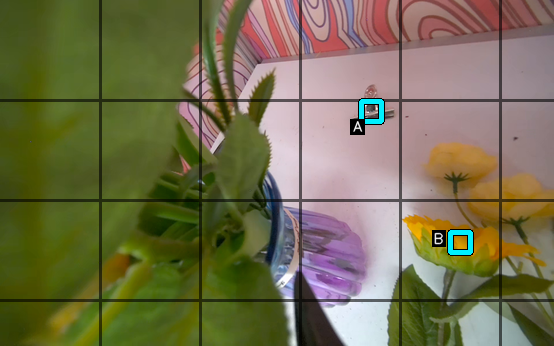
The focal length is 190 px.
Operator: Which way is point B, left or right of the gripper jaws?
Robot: right
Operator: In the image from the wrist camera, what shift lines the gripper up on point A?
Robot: 17.2 cm right and 2.9 cm up
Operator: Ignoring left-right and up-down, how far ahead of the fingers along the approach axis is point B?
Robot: 6.4 cm
